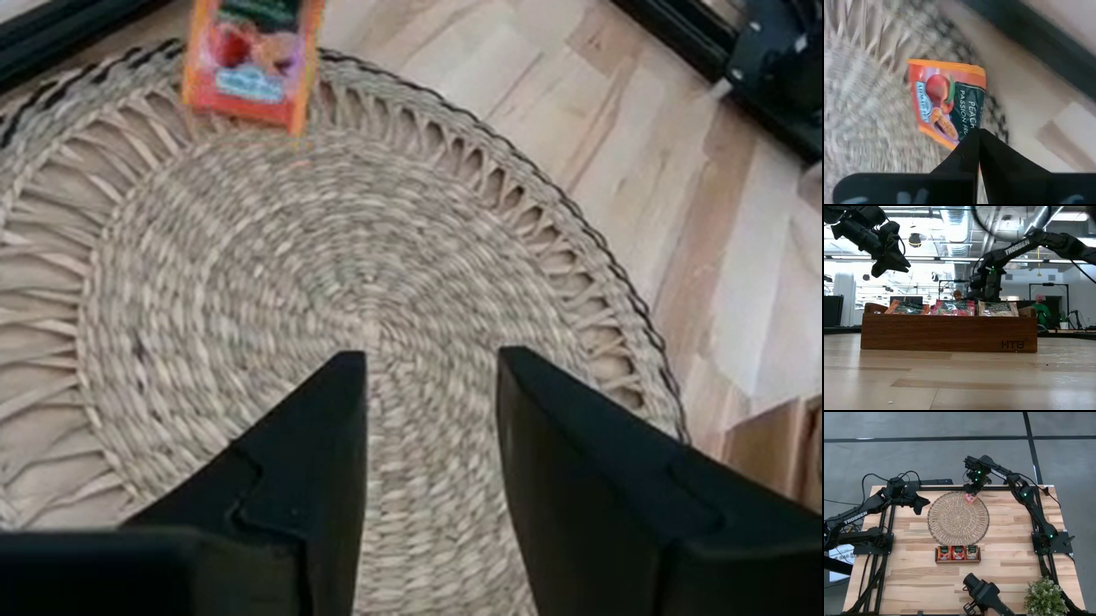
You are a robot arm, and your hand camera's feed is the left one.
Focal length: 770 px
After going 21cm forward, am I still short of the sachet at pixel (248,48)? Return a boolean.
True
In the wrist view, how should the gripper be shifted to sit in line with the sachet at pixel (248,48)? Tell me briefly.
I'd say 7.2cm left and 2.1cm up.
